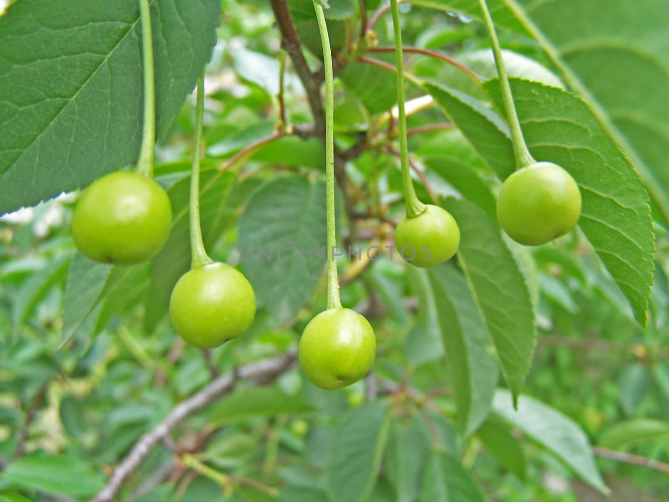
* **the berry stem at 195,186 depth from viewpoint:** 97 mm
* **point-to-point distance the green leaf at 595,181–the unripe green cherry at 122,219:** 64 mm
* **the green leaf at 595,181 z-depth:** 102 mm
* **distance the surface at 384,97 to the berry stem at 195,186:** 61 mm
* **farther of the surface at 27,22 and the surface at 384,97:** the surface at 384,97
* **viewer distance to the unripe green cherry at 122,219:** 86 mm
* **3D dist the surface at 114,192 to the surface at 182,300:** 17 mm
